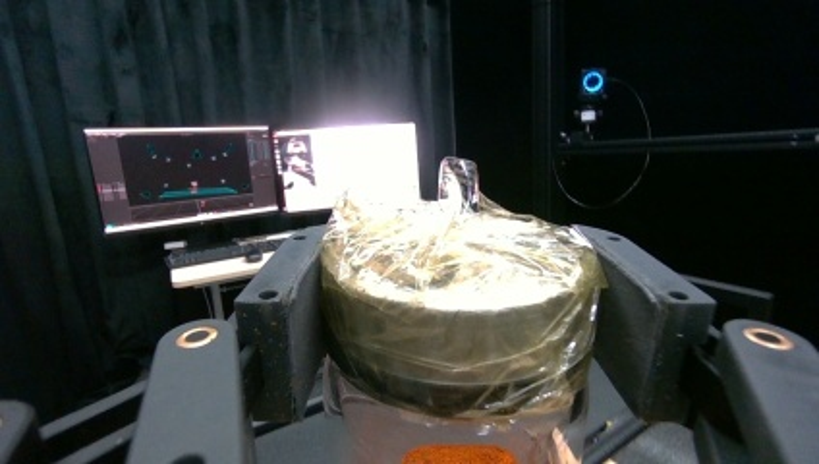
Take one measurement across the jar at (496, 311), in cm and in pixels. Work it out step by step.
Real size ≈ 5.1 cm
Edge pixels: (325, 311), (595, 311)
Size in pixels = 595 − 325 = 270 px
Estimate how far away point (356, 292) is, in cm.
7.4
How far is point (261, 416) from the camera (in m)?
0.075
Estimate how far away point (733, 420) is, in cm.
6.1
